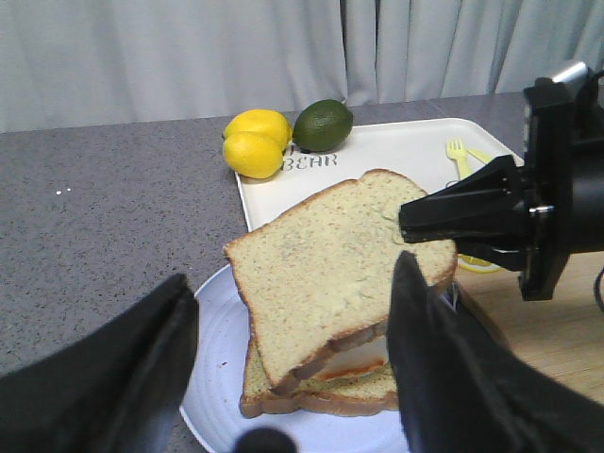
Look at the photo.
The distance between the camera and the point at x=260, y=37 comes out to 0.69 m.
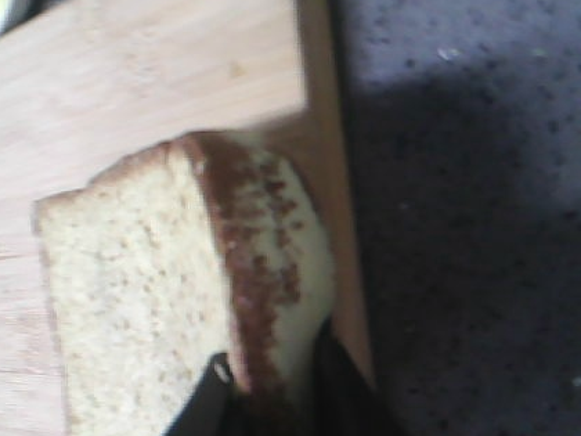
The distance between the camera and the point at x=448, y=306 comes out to 0.17 m.
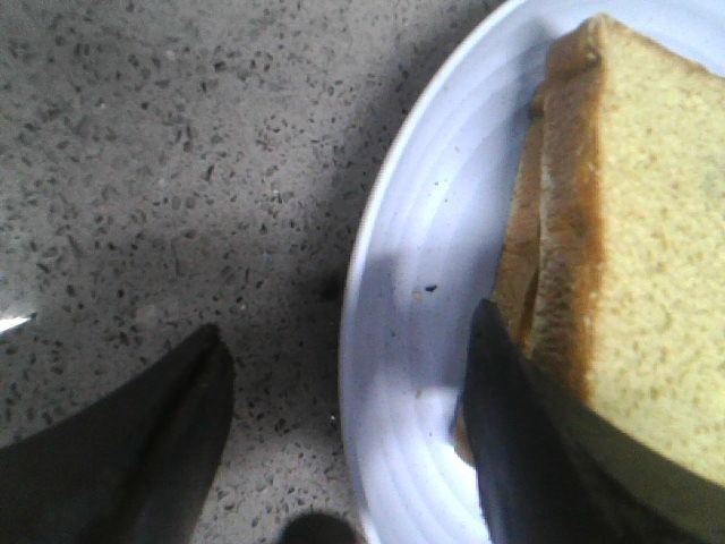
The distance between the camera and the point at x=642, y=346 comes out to 0.13 m.
